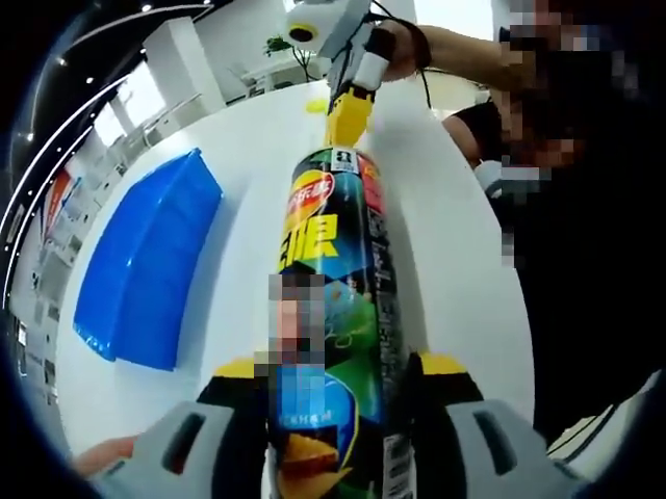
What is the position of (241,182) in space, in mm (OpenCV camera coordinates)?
(-126, -92, 252)

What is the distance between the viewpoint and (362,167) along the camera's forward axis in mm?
128

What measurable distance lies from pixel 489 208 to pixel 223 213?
0.28 metres

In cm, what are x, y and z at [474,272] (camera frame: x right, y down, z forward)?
(10.0, 1.5, 14.2)

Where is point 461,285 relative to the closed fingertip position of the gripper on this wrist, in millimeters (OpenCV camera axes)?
(90, -27, 15)

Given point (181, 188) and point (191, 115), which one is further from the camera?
point (191, 115)

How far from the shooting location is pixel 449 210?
176 mm

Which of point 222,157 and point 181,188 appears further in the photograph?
point 222,157

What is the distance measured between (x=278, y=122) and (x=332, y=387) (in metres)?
0.42

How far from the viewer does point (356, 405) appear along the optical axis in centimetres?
6.0

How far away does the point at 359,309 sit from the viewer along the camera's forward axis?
81 mm

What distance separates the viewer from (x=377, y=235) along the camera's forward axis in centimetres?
10.5

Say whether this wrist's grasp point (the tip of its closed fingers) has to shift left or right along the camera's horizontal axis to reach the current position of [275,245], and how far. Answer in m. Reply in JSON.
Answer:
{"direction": "left", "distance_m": 0.054}

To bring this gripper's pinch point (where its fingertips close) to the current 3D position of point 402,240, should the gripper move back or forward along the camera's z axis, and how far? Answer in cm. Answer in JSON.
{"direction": "forward", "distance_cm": 4.3}

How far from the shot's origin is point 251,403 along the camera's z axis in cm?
6.2

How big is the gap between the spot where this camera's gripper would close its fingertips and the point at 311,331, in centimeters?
5.4

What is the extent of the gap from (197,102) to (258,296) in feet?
13.84

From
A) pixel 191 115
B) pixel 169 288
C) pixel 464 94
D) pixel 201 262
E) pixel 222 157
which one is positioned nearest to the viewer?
pixel 169 288

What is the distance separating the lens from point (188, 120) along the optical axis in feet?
7.84

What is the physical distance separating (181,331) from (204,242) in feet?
0.32

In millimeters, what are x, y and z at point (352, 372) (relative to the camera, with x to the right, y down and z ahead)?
(4, 41, 67)

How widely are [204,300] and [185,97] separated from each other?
4561mm

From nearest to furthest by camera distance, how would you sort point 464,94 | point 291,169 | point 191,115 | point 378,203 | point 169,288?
point 378,203 < point 169,288 < point 291,169 < point 464,94 < point 191,115

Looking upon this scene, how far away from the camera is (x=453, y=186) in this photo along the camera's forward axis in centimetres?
19.0

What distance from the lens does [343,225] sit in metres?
0.10

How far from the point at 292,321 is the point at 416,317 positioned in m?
0.09
